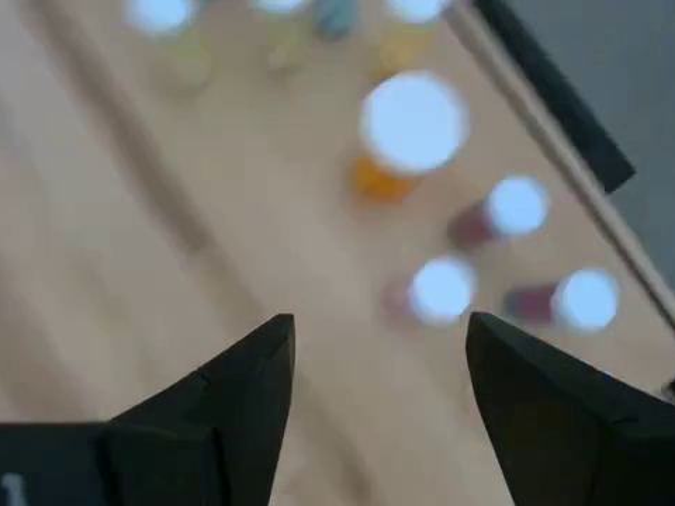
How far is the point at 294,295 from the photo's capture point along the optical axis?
247 mm

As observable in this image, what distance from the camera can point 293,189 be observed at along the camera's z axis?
10.07 inches

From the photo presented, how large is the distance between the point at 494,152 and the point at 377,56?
9.0 cm

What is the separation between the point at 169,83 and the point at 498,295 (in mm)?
221

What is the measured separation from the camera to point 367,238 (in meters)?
0.256

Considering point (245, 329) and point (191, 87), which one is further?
point (245, 329)

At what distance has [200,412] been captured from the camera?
0.061 metres

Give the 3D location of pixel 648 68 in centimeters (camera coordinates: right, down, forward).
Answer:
(90.9, -54.0, 131.3)

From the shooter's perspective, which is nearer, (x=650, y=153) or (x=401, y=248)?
(x=401, y=248)

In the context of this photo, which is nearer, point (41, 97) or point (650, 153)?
point (41, 97)

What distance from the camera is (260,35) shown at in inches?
10.52

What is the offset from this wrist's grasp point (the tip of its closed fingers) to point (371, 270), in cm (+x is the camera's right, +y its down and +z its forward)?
(0.8, -0.9, 14.4)

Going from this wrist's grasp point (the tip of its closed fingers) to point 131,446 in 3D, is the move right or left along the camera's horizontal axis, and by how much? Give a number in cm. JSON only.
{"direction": "left", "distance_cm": 2.9}

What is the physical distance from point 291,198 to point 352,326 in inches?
3.07

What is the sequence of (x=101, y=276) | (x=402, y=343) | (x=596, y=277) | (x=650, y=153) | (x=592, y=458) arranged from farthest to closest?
(x=650, y=153) → (x=101, y=276) → (x=402, y=343) → (x=596, y=277) → (x=592, y=458)

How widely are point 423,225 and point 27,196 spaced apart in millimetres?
245

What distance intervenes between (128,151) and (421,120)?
19.7 cm

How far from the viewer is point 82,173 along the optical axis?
29.0 cm

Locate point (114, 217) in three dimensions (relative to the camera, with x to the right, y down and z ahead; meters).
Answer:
(-0.141, -0.023, 0.288)

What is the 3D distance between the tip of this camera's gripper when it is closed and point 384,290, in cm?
14.4

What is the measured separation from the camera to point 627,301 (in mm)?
265

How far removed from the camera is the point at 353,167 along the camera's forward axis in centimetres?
25.6

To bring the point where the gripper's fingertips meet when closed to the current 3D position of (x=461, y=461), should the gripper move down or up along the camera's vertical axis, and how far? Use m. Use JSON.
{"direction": "down", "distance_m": 0.093}

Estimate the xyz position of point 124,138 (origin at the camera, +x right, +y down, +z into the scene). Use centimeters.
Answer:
(-13.8, -7.4, 29.6)

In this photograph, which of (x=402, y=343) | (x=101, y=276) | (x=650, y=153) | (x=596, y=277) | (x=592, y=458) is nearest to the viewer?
(x=592, y=458)

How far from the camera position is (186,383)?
7.0cm

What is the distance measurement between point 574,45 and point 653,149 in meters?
0.372
